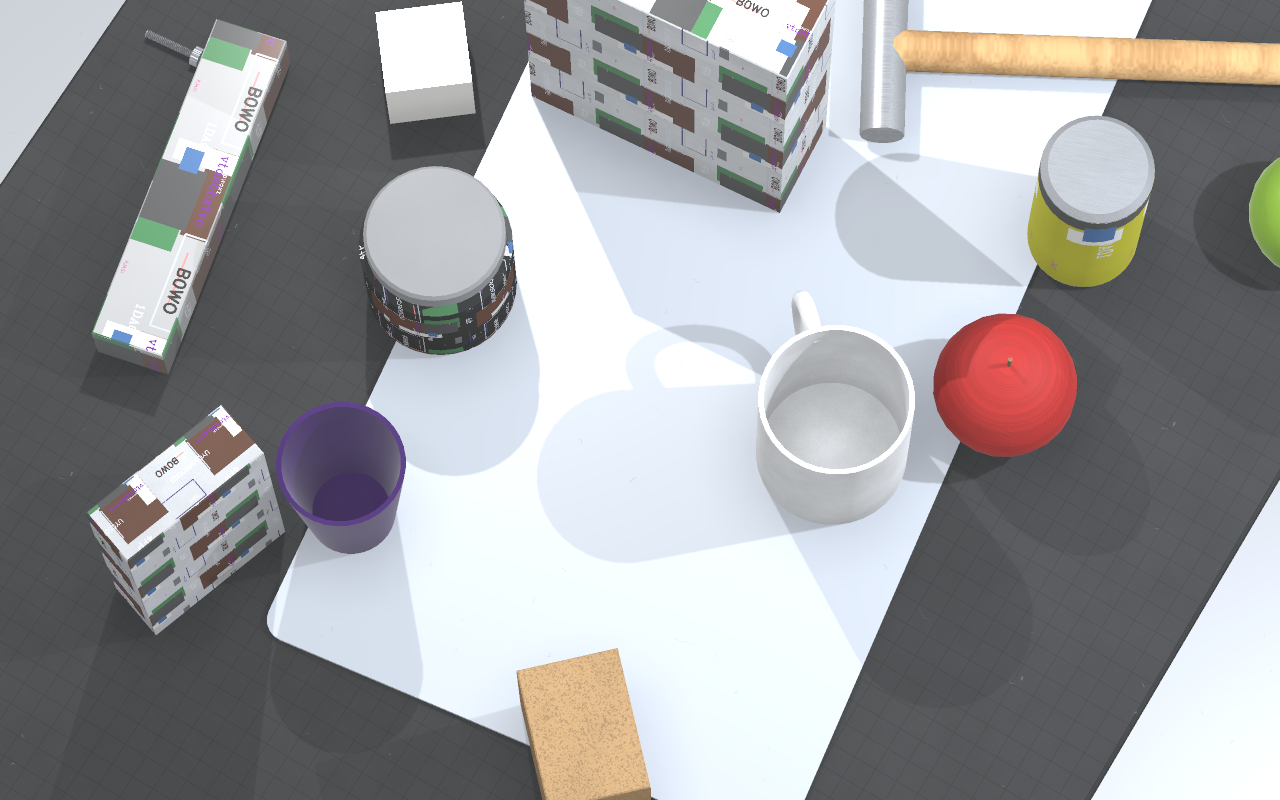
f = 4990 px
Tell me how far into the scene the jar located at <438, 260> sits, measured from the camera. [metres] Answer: 2.88
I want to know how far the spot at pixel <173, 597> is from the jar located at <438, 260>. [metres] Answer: 0.25
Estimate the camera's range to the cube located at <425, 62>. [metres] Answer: 2.97
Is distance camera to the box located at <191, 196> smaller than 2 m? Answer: No
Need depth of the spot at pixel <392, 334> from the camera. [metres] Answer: 2.96
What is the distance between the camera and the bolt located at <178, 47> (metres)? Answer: 3.02
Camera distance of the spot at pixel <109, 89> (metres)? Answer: 3.02
